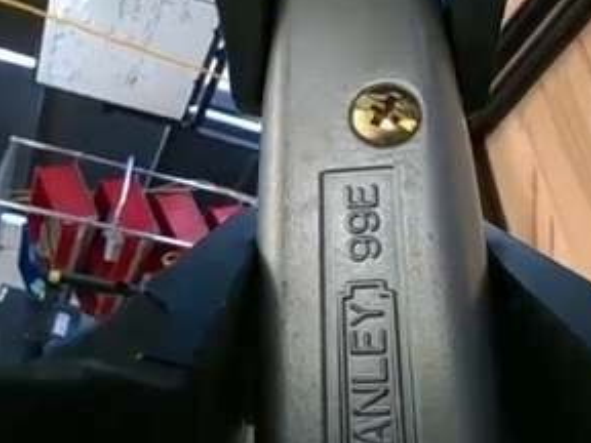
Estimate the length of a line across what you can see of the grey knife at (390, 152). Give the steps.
Actual size ~ 2.9 cm
Endpoints: (261, 152), (470, 152)
Apparent size = 470 - 261 = 209 px
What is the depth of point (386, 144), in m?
0.089
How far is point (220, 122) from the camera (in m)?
3.896
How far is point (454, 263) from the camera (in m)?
0.080
